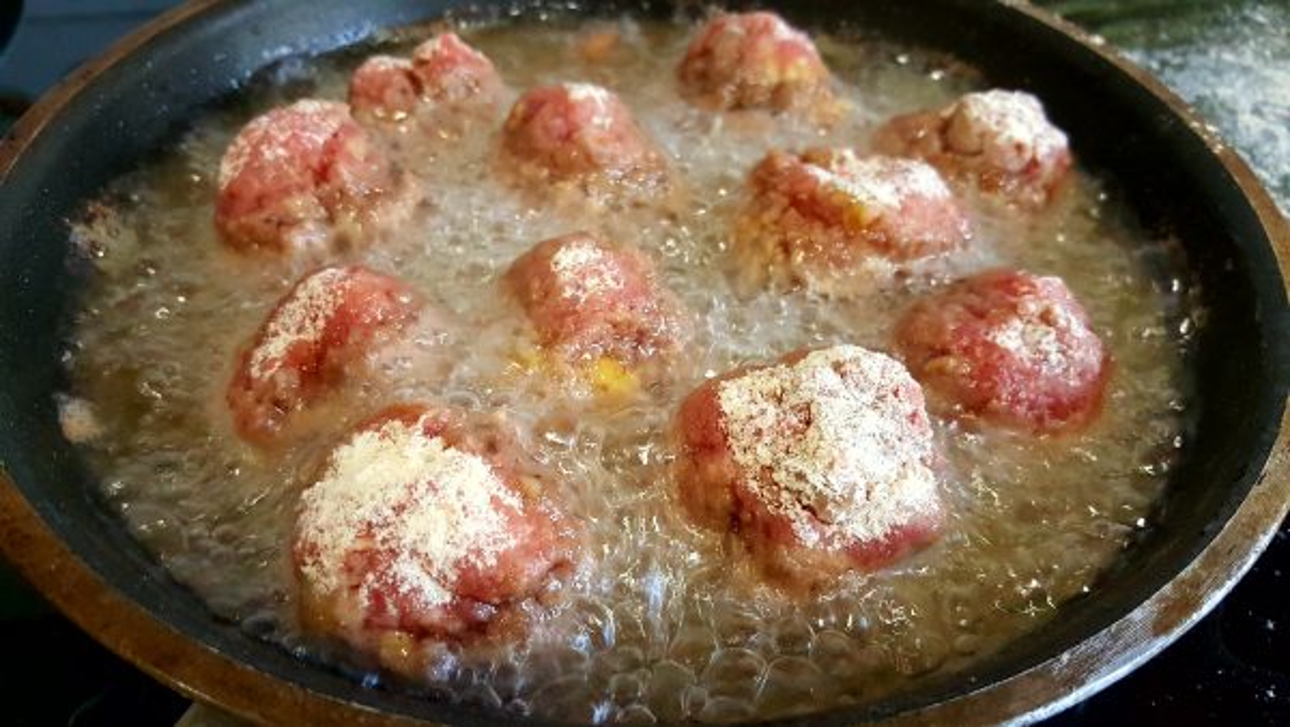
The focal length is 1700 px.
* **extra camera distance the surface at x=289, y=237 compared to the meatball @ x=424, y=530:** 7.1 cm
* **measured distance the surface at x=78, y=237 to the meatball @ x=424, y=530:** 12.2 cm
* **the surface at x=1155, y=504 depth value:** 32.9 cm
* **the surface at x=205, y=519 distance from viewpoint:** 32.0 cm
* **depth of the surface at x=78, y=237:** 36.4 cm
